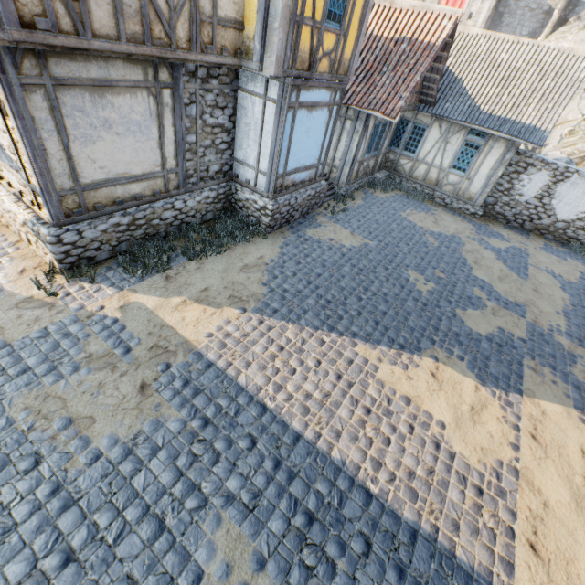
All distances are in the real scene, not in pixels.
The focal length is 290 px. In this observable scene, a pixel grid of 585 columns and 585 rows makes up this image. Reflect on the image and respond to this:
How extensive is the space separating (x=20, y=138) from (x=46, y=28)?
1.76 metres

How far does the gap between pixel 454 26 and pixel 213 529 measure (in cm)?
1494

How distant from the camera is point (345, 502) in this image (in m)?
4.18

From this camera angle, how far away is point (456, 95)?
41.6 ft

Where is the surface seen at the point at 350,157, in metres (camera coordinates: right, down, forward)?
(2.31, -5.37, 11.66)

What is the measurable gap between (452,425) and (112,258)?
813 centimetres

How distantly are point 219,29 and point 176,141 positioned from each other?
239cm

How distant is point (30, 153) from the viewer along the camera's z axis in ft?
16.3

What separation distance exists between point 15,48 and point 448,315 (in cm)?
989

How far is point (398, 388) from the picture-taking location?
5.80 meters

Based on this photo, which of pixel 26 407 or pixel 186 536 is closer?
pixel 186 536

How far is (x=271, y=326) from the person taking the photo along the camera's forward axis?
6363mm

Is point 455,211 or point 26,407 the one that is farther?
point 455,211

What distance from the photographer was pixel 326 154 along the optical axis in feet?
33.0

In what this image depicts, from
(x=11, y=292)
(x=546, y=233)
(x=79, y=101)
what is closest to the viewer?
(x=79, y=101)

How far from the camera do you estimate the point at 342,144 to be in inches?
456

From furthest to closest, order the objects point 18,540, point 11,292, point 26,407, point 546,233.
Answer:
point 546,233, point 11,292, point 26,407, point 18,540

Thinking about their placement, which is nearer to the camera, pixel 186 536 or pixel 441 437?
pixel 186 536

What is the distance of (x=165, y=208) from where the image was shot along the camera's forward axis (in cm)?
752

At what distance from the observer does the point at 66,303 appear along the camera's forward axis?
18.9ft

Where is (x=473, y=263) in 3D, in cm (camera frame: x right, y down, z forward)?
(643, -103, 1041)

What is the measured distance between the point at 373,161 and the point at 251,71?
8545 mm

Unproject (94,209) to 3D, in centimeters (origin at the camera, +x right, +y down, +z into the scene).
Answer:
(-426, -178, 629)
